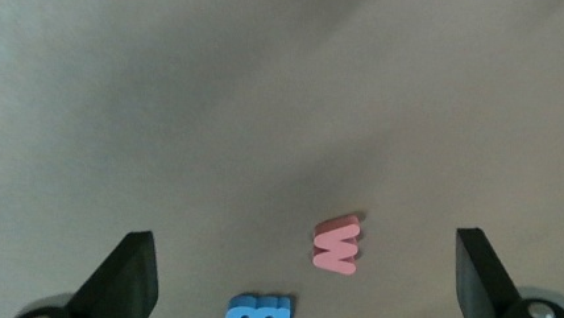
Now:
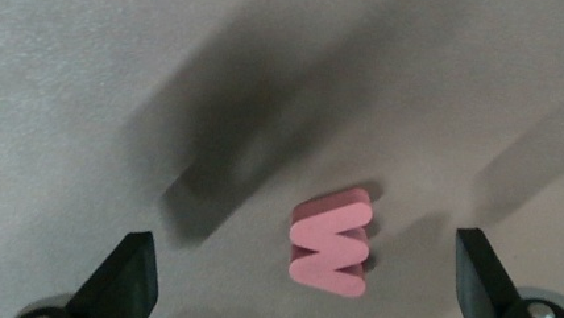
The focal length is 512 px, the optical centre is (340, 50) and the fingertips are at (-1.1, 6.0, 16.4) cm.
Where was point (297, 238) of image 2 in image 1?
[318, 243]
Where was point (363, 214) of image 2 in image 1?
[355, 230]
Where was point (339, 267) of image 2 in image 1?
[341, 258]
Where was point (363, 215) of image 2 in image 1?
[355, 231]
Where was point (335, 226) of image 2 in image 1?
[339, 236]
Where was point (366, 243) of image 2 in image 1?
[356, 245]
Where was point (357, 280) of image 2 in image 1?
[351, 265]
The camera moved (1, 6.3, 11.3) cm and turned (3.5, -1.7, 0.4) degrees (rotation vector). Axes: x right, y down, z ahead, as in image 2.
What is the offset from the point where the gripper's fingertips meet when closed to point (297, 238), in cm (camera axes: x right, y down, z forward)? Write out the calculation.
Match in image 1: (318, 243)
Lens distortion: small
Without the rotation = (318, 243) rotated by (-3.5, 1.7, -0.4) degrees = (334, 280)
Parallax in y = 280 - 238 = 42 px
Pixels from centre = 280 - 50 = 230 px
Depth = (focal length · move down - pixels from centre · move ahead) / parallax = (512 · 6.3 - 230 · 11.3) / 42 = (3225.6 - 2599) / 42 = 626.6 / 42 = 14.9 cm
Right of the camera = (x - centre x) · depth / focal length = (297 - 340) · 14.9 / 512 = -1.3 cm
Down from the camera = (y - centre y) · depth / focal length = (238 - 50) · 14.9 / 512 = 5.5 cm
Offset = (right, down, depth) - fingertips = (-1.3, 5.5, 14.9) - (-1.1, 6.0, 16.4) = (-0.2, -0.5, -1.5) cm
Between the fingers? yes
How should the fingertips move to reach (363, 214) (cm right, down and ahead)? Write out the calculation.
Match in image 1: (355, 230)
Lens distortion: small
Without the rotation = (355, 230) rotated by (-3.5, 1.7, -0.4) degrees = (372, 266)
Parallax in y = 266 - 214 = 52 px
Pixels from centre = 266 - 50 = 216 px
Depth = (focal length · move down - pixels from centre · move ahead) / parallax = (512 · 6.3 - 216 · 11.3) / 52 = (3225.6 - 2440.8) / 52 = 784.8 / 52 = 15.1 cm
Right of the camera = (x - centre x) · depth / focal length = (363 - 340) · 15.1 / 512 = 0.7 cm
Down from the camera = (y - centre y) · depth / focal length = (214 - 50) · 15.1 / 512 = 4.8 cm
Offset = (right, down, depth) - fingertips = (0.7, 4.8, 15.1) - (-1.1, 6.0, 16.4) = (1.8, -1.2, -1.3) cm
Between the fingers? maybe
